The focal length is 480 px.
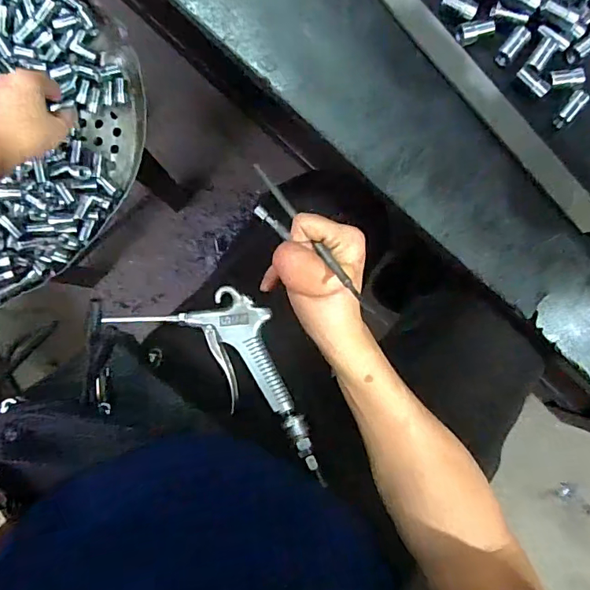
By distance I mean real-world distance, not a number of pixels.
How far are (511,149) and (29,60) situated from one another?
49.3cm

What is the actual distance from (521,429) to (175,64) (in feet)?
3.28

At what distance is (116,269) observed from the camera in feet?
2.97

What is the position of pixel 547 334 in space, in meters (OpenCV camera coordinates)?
(0.189, 0.030, 0.349)

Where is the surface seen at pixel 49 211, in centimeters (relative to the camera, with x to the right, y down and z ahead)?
(-26.0, -8.9, 51.7)

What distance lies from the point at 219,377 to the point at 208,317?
0.183 ft

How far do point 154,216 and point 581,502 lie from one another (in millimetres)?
1029

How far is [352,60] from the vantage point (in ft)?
1.14

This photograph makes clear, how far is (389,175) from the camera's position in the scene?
34.7cm

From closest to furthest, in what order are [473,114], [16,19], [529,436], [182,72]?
[473,114], [16,19], [182,72], [529,436]

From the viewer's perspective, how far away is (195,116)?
35.32 inches

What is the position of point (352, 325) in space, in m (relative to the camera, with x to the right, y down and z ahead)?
(0.042, 0.022, 0.352)

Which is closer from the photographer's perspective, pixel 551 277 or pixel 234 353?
pixel 551 277

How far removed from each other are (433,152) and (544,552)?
106.0 cm

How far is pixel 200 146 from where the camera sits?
2.985 feet

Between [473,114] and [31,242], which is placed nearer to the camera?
[473,114]

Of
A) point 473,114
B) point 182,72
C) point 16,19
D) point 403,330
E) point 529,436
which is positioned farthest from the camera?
point 529,436

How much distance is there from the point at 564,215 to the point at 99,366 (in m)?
0.37

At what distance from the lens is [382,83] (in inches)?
13.75

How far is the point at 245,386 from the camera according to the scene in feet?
1.45

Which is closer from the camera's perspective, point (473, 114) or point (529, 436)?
point (473, 114)

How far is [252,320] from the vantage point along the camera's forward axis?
43.6cm

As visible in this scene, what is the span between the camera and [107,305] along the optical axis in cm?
90.4
